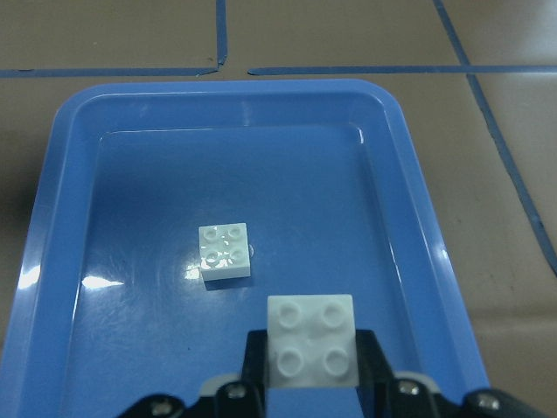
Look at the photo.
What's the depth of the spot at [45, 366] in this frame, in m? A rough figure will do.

0.23

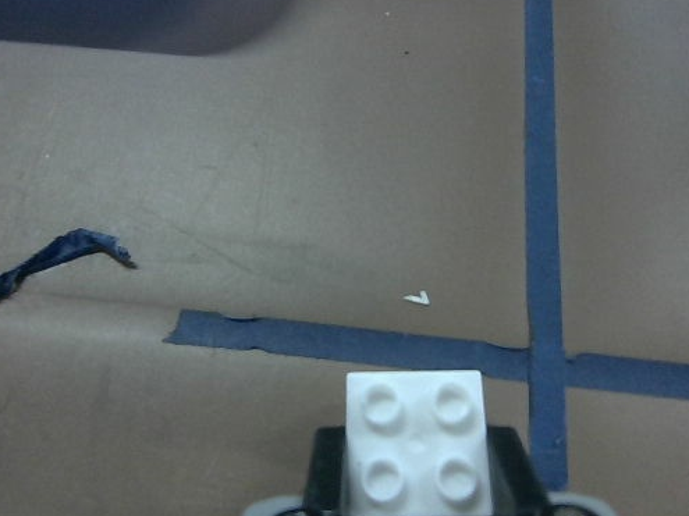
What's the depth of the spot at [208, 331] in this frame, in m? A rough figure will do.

0.19

